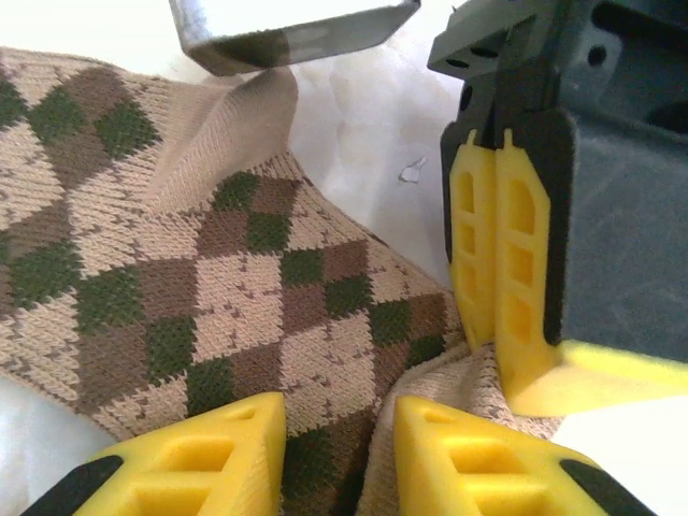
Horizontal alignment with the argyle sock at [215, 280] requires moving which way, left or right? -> left
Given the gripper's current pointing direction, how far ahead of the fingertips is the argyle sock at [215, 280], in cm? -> roughly 1.9cm
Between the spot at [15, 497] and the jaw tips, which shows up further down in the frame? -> the spot at [15, 497]
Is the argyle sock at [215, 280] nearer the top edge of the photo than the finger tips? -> yes
